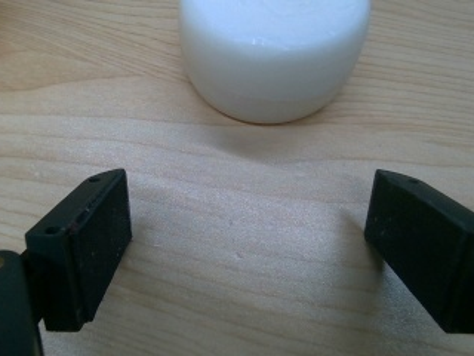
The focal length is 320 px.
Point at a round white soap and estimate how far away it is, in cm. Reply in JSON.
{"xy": [271, 49], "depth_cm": 9.4}
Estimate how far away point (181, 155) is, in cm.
11.7
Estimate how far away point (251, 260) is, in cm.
10.0
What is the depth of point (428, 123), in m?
0.12
